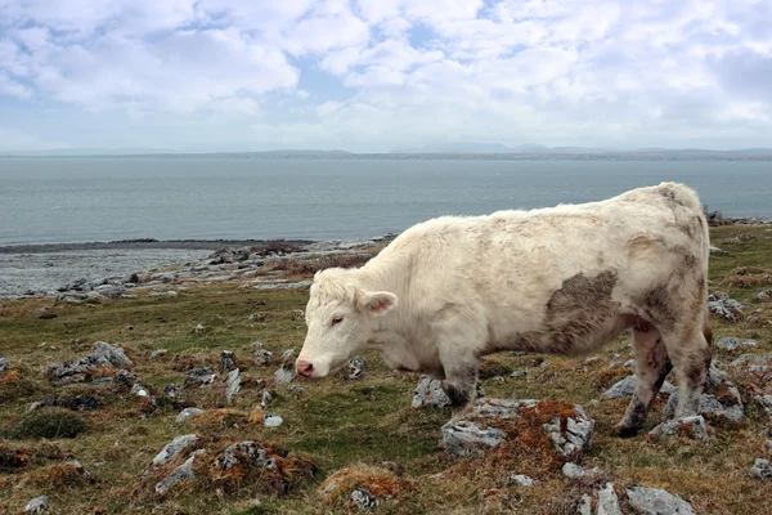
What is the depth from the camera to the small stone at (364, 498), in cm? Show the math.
Opposite edges: (349, 499), (378, 499)
Actual size across the view: about 30.0 cm
Size in pixels = 378 - 349 = 29 px
Focal length: about 680 px
Distance = focal length * actual size / size in pixels = 680 * 30.0 / 29 = 703.4 cm
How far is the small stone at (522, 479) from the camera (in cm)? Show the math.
Opposite edges: (511, 475), (534, 485)
Actual size across the view: about 26.5 cm
Size in pixels = sqrt((534 - 511)^2 + (485 - 475)^2) = 25 px
Distance = focal length * actual size / size in pixels = 680 * 26.5 / 25 = 720.8 cm
